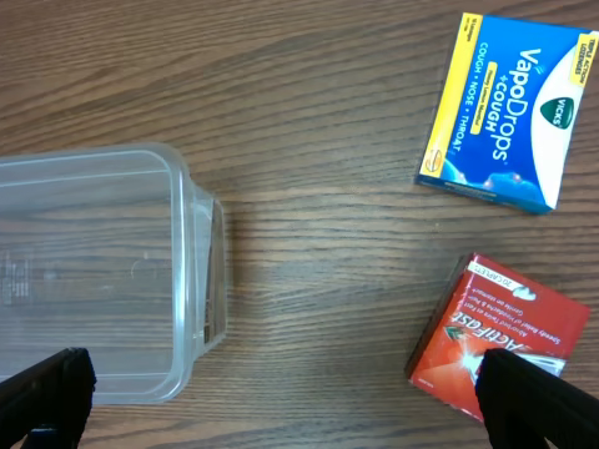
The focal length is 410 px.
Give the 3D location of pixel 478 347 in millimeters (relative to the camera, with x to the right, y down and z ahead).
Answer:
(104, 72, 241)

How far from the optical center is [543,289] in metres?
0.24

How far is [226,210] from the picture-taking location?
1.003 feet

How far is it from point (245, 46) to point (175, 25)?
6.6cm

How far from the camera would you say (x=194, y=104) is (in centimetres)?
31.9

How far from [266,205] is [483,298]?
156 millimetres

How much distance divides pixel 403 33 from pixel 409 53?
17 mm

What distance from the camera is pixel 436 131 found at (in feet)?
0.85

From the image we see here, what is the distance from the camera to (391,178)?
29.0 cm

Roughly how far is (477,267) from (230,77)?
22.6 cm

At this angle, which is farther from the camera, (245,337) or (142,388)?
(245,337)

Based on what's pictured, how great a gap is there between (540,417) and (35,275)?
14.18 inches

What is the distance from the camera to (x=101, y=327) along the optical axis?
0.31m

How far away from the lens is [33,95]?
1.123 ft

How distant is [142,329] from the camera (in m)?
0.30

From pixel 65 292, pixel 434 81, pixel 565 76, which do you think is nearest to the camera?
pixel 565 76

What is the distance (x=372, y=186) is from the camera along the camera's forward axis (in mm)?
291

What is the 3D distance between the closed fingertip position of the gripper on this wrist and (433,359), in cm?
17.9

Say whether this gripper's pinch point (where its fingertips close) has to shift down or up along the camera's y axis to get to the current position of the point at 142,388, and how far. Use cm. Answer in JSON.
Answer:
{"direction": "down", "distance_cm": 4.9}

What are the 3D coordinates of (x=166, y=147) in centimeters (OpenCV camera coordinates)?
(-7.0, -4.1, 21.0)

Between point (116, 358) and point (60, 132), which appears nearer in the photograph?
point (116, 358)

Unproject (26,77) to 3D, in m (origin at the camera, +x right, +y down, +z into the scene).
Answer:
(-0.243, -0.131, 0.346)

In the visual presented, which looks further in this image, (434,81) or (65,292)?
(65,292)

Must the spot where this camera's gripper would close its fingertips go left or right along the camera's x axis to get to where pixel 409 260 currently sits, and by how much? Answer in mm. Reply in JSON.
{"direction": "right", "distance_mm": 80}

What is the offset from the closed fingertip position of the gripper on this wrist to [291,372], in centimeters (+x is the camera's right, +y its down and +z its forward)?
(-0.1, 7.0, 19.0)

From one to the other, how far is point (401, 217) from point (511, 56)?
4.77 inches

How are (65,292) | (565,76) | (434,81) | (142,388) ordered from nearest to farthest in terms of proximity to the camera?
(142,388) → (565,76) → (434,81) → (65,292)
